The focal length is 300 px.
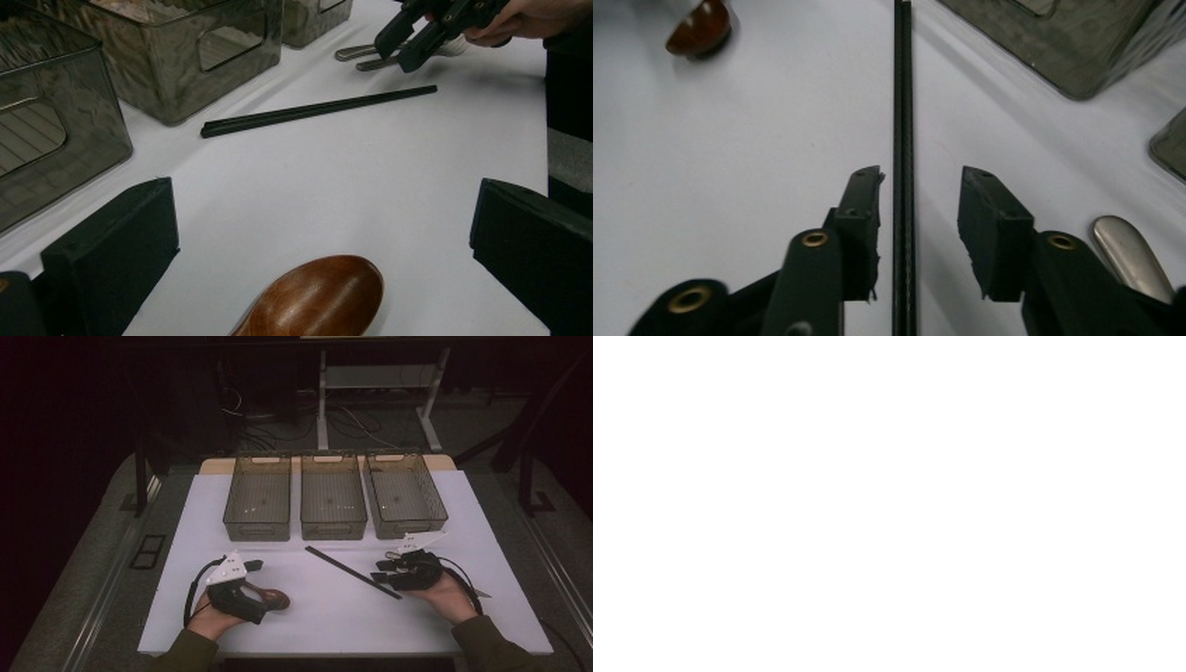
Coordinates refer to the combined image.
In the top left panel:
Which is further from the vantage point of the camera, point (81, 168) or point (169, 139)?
point (169, 139)

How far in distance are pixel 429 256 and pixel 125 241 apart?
0.548 ft

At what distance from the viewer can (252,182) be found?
0.672 feet

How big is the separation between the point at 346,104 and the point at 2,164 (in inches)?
9.81

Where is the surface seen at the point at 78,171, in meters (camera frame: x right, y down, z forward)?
(-0.130, 0.002, 0.180)

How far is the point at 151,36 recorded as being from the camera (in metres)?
0.186

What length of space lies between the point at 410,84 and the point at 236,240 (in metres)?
0.249

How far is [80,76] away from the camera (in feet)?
0.515

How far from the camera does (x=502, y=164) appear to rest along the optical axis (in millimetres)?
245

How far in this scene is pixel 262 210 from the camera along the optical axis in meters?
0.190

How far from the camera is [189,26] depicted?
0.201m

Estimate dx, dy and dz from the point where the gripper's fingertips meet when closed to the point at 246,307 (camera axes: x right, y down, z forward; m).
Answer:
(-0.034, 0.061, 0.036)

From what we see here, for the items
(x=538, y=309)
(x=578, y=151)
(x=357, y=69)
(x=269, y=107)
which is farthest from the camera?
(x=578, y=151)

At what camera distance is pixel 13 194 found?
0.509 ft

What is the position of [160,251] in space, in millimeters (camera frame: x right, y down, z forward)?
(-35, 21, 78)

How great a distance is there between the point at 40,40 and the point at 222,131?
0.128 m

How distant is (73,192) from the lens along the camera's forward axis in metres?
0.184

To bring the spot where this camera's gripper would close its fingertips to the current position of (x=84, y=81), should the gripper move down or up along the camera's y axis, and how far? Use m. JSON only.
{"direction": "up", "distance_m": 0.053}

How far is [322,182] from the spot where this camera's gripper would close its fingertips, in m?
0.098

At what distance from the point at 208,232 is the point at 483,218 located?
0.464 ft

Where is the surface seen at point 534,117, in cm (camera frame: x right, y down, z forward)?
(23.7, -5.0, 29.9)

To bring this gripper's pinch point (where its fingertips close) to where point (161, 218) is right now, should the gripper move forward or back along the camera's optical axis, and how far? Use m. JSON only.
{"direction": "back", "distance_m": 0.035}

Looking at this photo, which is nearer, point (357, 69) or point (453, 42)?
point (357, 69)

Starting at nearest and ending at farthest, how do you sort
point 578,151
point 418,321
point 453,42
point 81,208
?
1. point 418,321
2. point 81,208
3. point 453,42
4. point 578,151

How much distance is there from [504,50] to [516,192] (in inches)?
17.55

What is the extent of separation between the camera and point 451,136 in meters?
0.265

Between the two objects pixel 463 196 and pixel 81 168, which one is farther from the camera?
pixel 463 196
